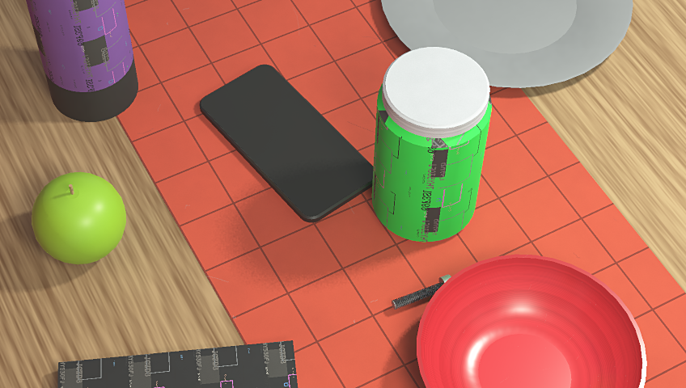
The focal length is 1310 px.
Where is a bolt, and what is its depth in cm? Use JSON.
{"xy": [419, 294], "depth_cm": 101.5}
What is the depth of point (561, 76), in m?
1.141
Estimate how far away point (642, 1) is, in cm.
121.6
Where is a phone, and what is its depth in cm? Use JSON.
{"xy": [288, 142], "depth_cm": 110.2}
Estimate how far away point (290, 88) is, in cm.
113.7
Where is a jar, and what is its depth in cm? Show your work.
Position in the image: (429, 143)
Edges: (375, 140), (484, 148)
Size in pixels = sqrt((484 - 375)^2 + (148 - 140)^2) = 109 px
Physical size ≈ 8.2 cm
Distance = focal length * physical size / size in pixels = 1310 * 8.2 / 109 = 98.6 cm
